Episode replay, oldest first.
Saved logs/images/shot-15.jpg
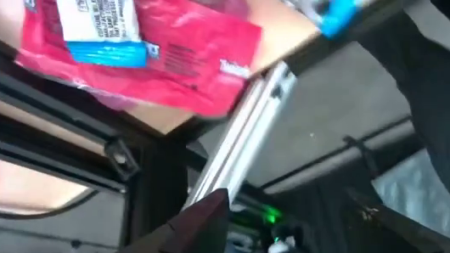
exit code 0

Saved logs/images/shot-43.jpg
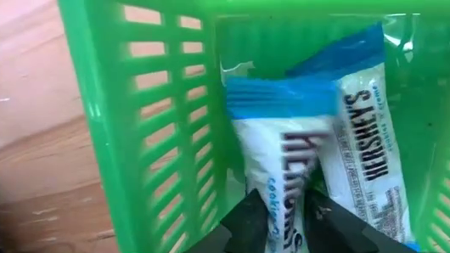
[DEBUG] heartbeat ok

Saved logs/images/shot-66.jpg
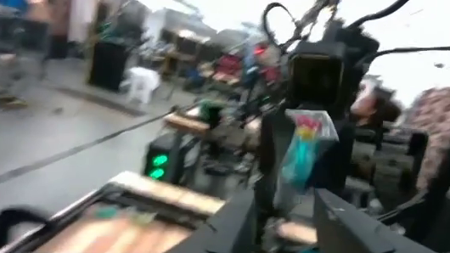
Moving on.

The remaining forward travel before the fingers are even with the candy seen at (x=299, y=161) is 7.9 cm.
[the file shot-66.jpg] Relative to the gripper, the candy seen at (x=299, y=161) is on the right.
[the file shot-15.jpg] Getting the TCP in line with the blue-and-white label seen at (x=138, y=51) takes 7.1 cm to the left and 5.7 cm up.
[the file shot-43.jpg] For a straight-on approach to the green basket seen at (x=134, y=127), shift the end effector 3.8 cm to the left and 4.0 cm up.
